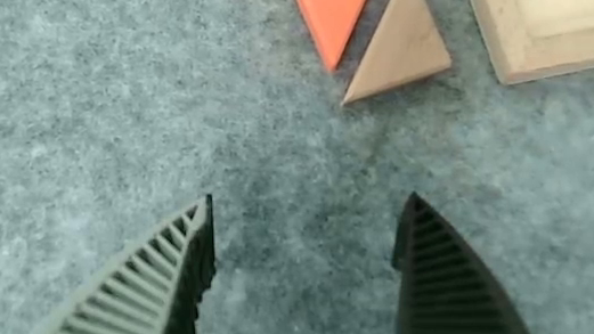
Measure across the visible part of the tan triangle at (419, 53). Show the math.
True size: about 2.2 cm
Edge pixels: (376, 33), (449, 67)
Size in pixels = sqrt((449 - 376)^2 + (67 - 33)^2) = 81 px
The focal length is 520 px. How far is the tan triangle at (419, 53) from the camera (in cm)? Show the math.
Distance from the camera = focal length * true size / size in pixels = 520 * 2.2 / 81 = 14.1 cm
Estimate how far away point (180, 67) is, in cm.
14.7
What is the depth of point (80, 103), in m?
0.143
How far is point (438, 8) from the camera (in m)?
0.156
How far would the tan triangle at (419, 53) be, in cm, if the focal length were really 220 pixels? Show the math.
Distance from the camera = focal length * true size / size in pixels = 220 * 2.2 / 81 = 6.0 cm
